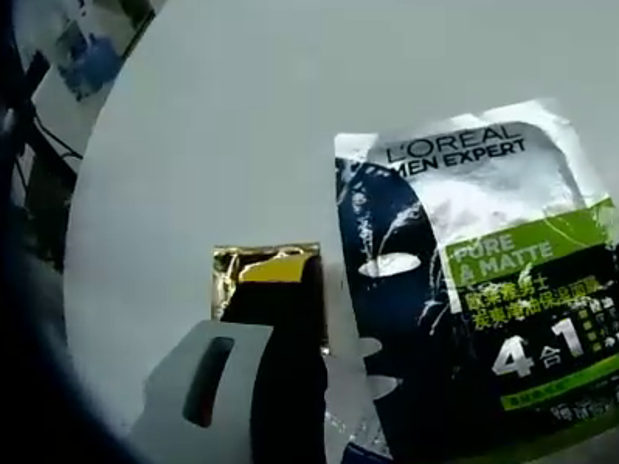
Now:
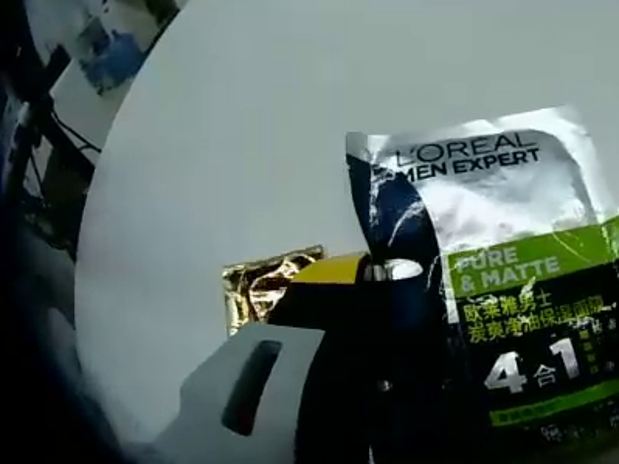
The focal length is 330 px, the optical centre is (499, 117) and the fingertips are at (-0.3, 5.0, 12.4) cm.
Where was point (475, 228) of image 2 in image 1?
[470, 219]
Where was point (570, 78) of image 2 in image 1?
[548, 74]
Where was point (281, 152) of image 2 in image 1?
[266, 152]
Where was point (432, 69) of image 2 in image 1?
[414, 65]
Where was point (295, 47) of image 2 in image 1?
[274, 46]
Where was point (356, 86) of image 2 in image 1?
[338, 84]
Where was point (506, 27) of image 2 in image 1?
[485, 22]
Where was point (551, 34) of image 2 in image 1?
[530, 29]
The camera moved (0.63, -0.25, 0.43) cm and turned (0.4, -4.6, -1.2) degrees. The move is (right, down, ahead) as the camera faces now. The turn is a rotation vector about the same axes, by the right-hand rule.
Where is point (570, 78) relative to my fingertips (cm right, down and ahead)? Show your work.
Same point in image 1: (548, 74)
Lens distortion: small
With the camera's turn undone = (548, 74) rotated by (-0.4, 4.6, 1.2) degrees = (576, 77)
Parallax in x = 576 - 570 = 6 px, too small to triangulate
Depth by eye ≈ 18.7 cm
Right of the camera = (x - centre x) × depth / focal length = (570 - 499) × 18.7 / 330 = 4.0 cm
Down from the camera = (y - centre y) × depth / focal length = (78 - 117) × 18.7 / 330 = -2.2 cm
From the fingertips = (right, down, depth) - fingertips = (4.0, -2.2, 18.7) - (-0.3, 5.0, 12.4) = (4.3, -7.2, 6.3) cm
Between the fingers? no
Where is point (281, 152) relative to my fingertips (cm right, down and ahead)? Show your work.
Same point in image 1: (266, 152)
Lens distortion: too large to triangulate
Depth by eye ≈ 15.6 cm
Right of the camera ≈ -12.3 cm
Down from the camera ≈ 2.0 cm
From the fingertips = (right, down, depth) - fingertips = (-12.3, 2.0, 15.6) - (-0.3, 5.0, 12.4) = (-12.0, -3.0, 3.2) cm
Between the fingers? no
